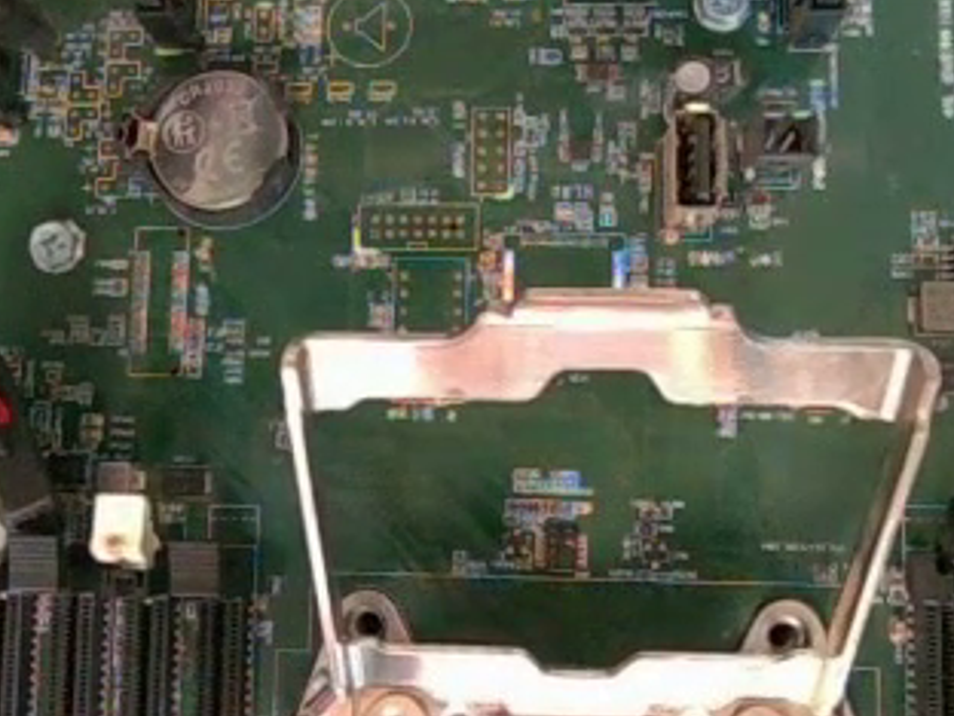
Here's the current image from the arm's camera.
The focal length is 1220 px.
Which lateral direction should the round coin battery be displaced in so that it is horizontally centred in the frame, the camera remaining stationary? right
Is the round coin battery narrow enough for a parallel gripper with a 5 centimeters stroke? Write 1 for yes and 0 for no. 1
